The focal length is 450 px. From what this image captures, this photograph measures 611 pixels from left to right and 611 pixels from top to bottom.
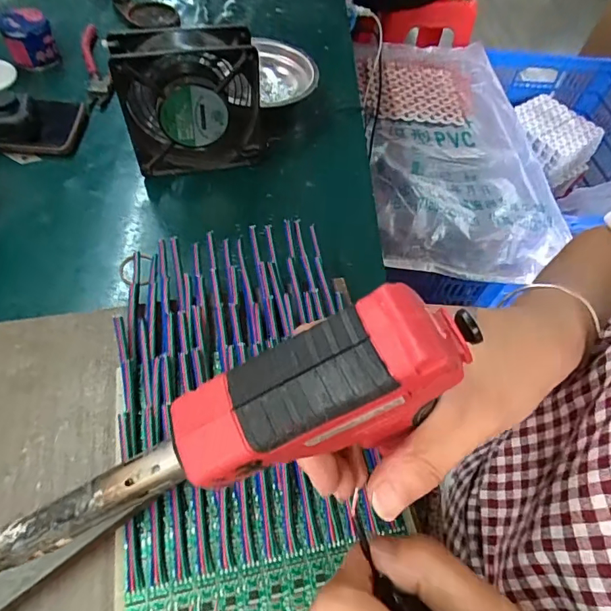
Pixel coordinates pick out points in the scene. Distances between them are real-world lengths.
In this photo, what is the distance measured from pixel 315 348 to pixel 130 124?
1.205ft

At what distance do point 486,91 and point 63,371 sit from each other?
3.876ft

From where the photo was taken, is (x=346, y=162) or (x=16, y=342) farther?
(x=346, y=162)

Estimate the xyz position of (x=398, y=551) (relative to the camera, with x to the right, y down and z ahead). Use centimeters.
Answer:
(3.7, 9.7, 17.7)

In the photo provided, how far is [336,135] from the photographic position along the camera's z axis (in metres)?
0.511

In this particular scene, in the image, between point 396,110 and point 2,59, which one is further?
point 396,110

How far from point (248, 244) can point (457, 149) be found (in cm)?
79.3

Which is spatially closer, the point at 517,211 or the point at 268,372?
the point at 268,372

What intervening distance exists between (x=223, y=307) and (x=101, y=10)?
52.8 centimetres

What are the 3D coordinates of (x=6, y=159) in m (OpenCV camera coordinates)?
(-0.296, -0.144, 0.445)

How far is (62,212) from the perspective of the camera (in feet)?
1.390

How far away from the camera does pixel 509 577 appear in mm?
231

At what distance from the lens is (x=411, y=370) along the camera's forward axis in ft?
0.388

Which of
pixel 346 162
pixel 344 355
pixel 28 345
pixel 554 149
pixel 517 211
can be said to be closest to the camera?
pixel 344 355

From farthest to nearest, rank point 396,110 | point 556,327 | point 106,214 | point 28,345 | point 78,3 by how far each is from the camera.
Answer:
point 396,110 → point 78,3 → point 106,214 → point 28,345 → point 556,327

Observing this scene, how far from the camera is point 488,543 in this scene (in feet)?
0.875

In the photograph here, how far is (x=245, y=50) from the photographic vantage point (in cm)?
36.7

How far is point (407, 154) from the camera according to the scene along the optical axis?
3.082ft

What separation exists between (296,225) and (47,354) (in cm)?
20.2

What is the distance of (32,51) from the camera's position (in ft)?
1.660

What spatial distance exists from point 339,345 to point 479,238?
806mm

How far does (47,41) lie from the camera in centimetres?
51.6

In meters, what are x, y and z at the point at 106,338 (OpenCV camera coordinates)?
(-0.139, 0.023, 0.315)
